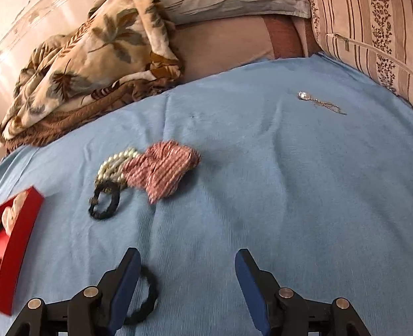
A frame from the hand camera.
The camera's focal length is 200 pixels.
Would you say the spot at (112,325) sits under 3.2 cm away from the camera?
no
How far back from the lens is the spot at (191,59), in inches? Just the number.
19
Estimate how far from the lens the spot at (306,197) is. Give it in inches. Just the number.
7
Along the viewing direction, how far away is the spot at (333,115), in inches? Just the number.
10
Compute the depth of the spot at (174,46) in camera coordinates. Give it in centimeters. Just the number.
42
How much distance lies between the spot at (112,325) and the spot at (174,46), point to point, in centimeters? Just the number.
51
